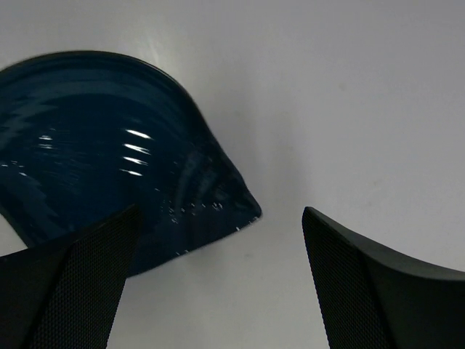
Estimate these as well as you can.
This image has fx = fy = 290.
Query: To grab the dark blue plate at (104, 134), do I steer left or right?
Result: Confirmed: left.
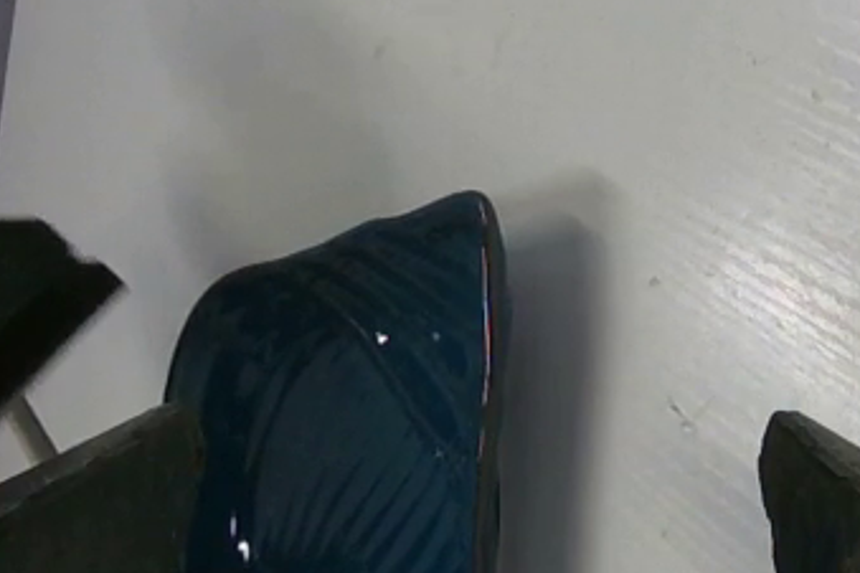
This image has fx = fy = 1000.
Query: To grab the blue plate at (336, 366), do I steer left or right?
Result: Confirmed: left.
